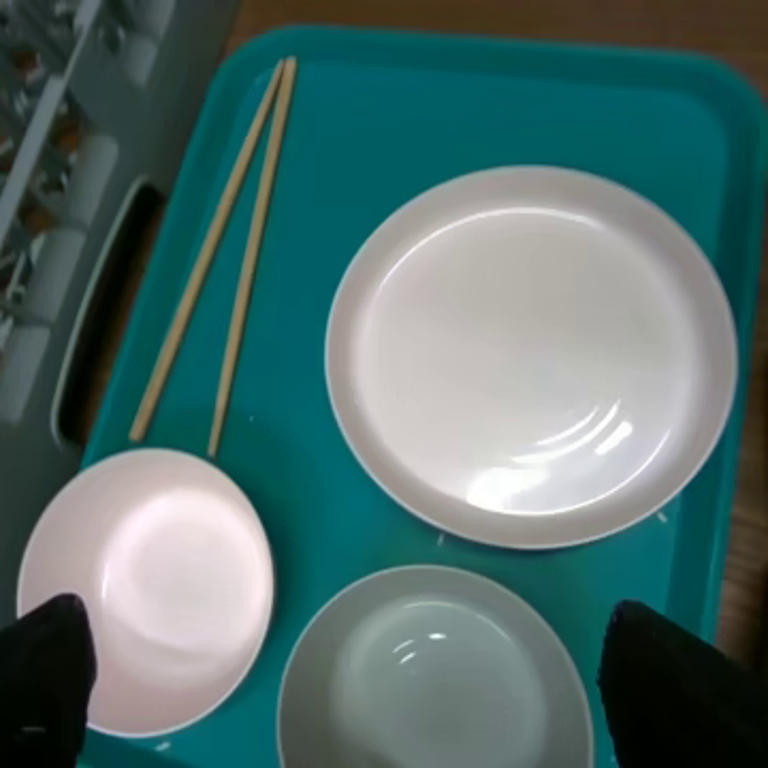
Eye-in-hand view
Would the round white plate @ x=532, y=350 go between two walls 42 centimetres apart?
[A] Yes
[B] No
[A]

